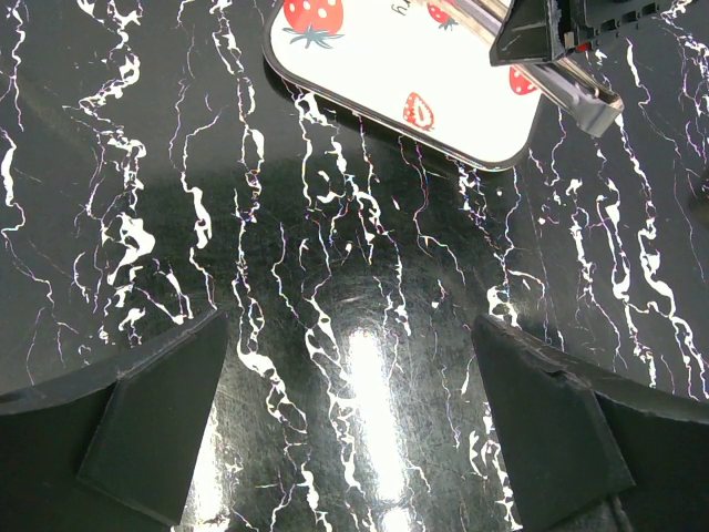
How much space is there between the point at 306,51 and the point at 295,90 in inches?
1.52

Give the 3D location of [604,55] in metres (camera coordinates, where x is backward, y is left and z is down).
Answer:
(-0.458, -0.266, -0.230)

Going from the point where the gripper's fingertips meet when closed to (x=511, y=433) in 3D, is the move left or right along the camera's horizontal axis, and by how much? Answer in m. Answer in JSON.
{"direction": "right", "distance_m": 0.044}

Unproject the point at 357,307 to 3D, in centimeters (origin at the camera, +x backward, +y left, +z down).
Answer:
(-36.7, -0.1, 3.2)

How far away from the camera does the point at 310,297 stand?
1.189 feet

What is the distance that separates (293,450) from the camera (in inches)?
13.37

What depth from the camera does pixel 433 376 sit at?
14.50 inches

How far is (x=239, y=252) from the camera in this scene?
0.359 meters

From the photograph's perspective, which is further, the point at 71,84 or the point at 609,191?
the point at 609,191

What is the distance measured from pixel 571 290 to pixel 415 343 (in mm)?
160

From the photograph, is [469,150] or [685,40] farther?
[685,40]

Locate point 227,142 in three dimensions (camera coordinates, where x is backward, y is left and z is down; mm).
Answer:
(-374, 111, -111)

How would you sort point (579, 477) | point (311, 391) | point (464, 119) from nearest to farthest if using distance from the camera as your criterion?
point (579, 477) → point (311, 391) → point (464, 119)

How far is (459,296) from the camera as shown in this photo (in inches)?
15.13

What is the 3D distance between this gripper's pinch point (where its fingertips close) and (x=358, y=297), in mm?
220

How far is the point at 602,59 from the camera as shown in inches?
17.99

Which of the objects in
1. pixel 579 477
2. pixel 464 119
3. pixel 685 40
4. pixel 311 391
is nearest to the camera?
pixel 579 477

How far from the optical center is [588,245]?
415 mm

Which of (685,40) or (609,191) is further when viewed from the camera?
(685,40)

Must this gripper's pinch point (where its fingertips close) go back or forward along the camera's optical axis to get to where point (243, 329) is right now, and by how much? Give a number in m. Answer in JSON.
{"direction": "forward", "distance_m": 0.200}

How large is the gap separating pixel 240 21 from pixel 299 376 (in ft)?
1.066

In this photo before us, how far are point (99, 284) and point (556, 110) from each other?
0.453 meters

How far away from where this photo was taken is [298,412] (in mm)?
345

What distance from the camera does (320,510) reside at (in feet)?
1.100

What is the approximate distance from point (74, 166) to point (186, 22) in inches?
6.43

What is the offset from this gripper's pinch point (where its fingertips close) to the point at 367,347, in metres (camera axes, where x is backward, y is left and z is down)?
(-0.214, -0.011, 0.046)

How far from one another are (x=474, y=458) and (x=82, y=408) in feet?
1.156
